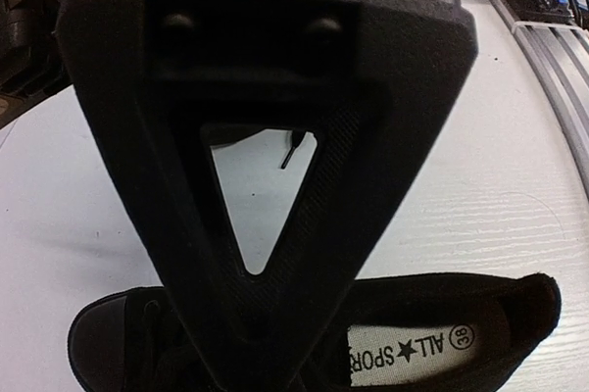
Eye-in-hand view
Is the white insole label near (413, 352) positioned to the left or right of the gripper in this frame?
Right.

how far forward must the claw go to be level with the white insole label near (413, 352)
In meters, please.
About 0.025 m.

